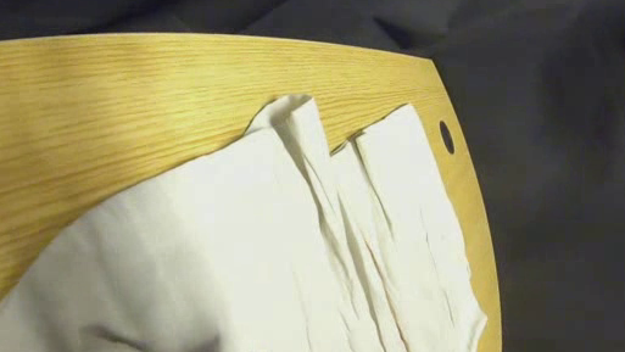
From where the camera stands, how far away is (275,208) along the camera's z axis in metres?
0.223

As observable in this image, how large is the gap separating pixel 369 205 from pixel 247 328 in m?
0.182

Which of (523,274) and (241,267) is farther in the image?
(523,274)

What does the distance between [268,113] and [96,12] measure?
2.095 ft

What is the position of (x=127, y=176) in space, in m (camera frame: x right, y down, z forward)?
(-0.080, -0.001, 0.156)

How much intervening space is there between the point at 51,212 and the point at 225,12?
71.4 cm

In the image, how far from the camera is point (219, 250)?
0.181 m

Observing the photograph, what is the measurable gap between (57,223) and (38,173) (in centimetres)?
2.4

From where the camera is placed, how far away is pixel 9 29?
0.544 metres

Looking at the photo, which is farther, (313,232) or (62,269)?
(313,232)

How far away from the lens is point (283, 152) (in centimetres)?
23.1

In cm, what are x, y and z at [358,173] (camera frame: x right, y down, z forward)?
(4.0, -0.3, 33.0)

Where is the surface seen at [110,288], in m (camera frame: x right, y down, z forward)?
(-0.077, 0.050, 0.131)

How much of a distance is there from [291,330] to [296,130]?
0.135 metres

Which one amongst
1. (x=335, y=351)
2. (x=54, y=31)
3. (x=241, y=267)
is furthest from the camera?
(x=54, y=31)

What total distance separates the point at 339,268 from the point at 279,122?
11.7cm

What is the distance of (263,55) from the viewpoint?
26.9 cm

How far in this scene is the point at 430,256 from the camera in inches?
16.90

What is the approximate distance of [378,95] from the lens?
0.424 meters

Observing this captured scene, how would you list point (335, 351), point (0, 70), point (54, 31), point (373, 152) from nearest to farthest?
point (0, 70) < point (335, 351) < point (373, 152) < point (54, 31)

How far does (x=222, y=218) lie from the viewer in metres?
0.189

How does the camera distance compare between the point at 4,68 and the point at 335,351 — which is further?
the point at 335,351

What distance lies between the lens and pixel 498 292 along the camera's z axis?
790 millimetres
